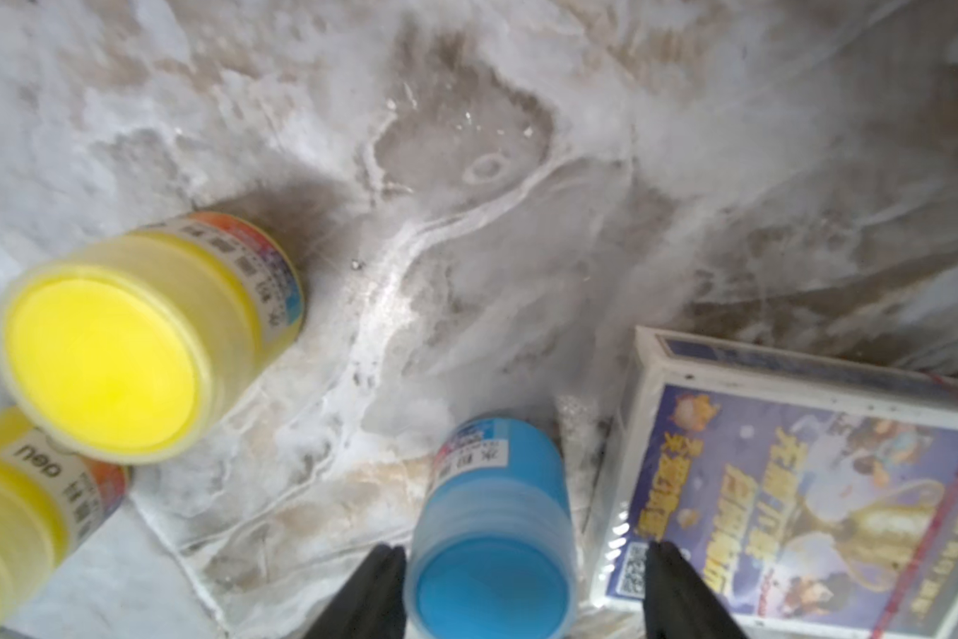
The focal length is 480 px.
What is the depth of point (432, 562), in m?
0.083
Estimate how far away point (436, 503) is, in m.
0.093
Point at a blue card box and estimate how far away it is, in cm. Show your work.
Pixel: (810, 508)
Opposite edges: (804, 634), (850, 364)
Span in the image = √((850 − 804)² + (634 − 364)²) = 274 px
Real span ≈ 6.2 cm
Depth = focal length × real span ÷ span in the image = 480 × 6.2 ÷ 274 = 10.9 cm
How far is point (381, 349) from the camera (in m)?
0.110
